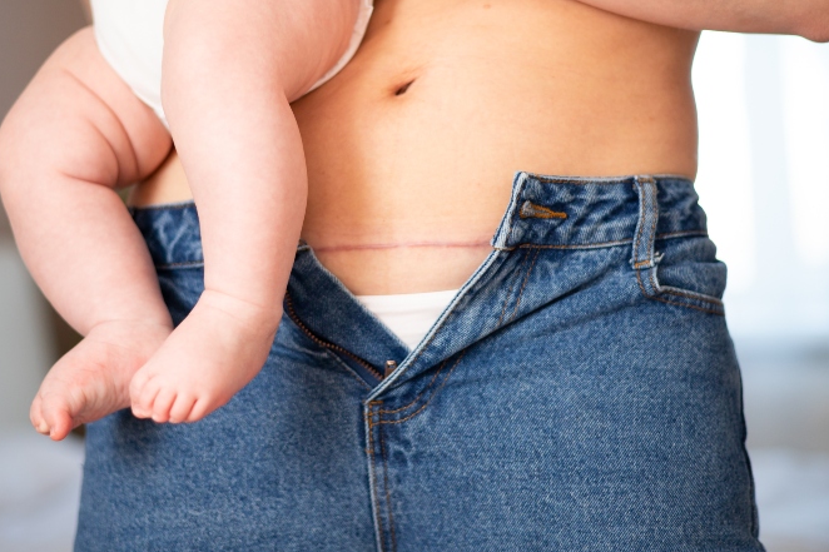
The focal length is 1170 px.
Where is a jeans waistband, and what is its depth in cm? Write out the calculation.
Position in the image: (522, 217)
Edge pixels: (147, 237), (698, 207)
Size in pixels = sqrt((698 - 147)^2 + (237 - 207)^2) = 552 px
True size ≈ 32.0 cm
Distance = focal length * true size / size in pixels = 1170 * 32.0 / 552 = 67.8 cm
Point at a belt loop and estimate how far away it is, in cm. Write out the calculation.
Position in the image: (645, 223)
Edge pixels: (643, 268), (649, 177)
Size in pixels = sqrt((649 - 643)^2 + (268 - 177)^2) = 91 px
True size ≈ 5.3 cm
Distance = focal length * true size / size in pixels = 1170 * 5.3 / 91 = 68.1 cm
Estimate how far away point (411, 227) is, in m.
0.696
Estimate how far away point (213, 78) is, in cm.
63.6
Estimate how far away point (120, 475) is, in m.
0.727
